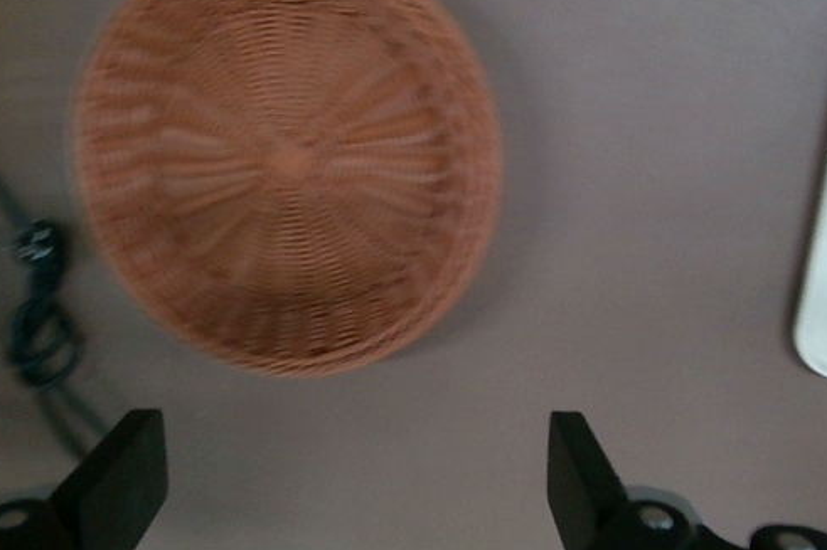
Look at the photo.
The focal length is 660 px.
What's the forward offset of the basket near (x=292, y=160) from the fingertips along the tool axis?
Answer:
0.318 meters
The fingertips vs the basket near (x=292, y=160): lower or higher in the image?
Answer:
lower
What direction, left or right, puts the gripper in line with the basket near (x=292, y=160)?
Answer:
left
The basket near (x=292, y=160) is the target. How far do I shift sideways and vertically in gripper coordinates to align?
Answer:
0.071 meters left; 0.038 meters up
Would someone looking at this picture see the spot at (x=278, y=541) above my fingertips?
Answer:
no
